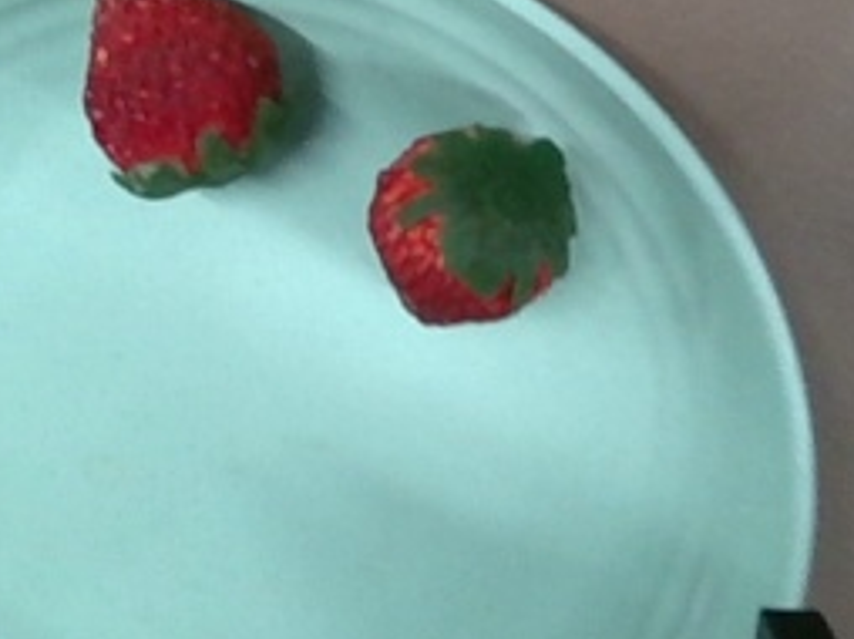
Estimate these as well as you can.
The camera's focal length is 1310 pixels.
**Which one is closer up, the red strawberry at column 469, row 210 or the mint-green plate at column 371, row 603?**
red strawberry

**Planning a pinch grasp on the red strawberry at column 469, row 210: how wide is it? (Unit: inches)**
1.2

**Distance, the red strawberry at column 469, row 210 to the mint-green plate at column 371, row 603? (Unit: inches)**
3.4

